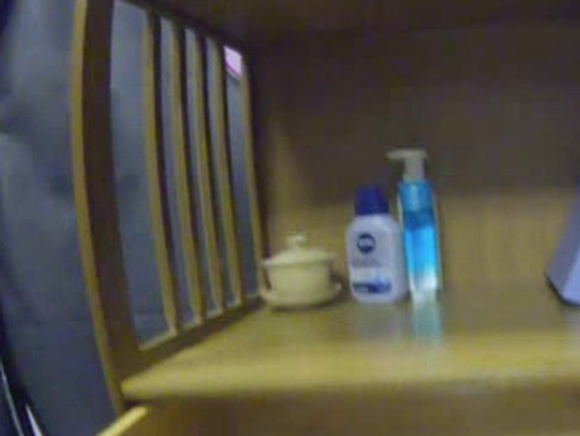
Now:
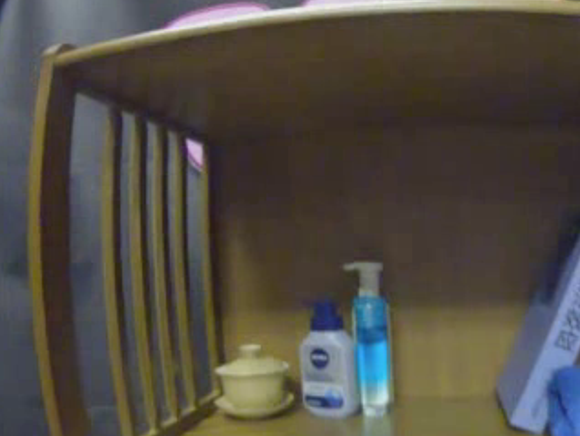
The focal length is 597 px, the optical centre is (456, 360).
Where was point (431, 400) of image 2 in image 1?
[480, 285]
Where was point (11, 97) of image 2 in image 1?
[48, 31]
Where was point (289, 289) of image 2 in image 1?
[333, 188]
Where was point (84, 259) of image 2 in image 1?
[127, 174]
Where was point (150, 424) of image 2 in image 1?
[195, 314]
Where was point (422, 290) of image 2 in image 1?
[467, 181]
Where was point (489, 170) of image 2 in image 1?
[530, 64]
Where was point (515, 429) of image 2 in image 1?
[567, 303]
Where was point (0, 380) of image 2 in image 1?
[45, 298]
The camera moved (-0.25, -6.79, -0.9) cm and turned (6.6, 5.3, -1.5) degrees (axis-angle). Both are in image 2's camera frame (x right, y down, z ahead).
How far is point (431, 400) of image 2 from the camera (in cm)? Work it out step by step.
Same point in image 1: (480, 285)
Lens distortion: too large to triangulate
Estimated depth ≈ 70.9 cm
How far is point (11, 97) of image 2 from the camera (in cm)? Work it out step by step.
Same point in image 1: (48, 31)
Lens distortion: too large to triangulate
Estimated depth ≈ 56.8 cm
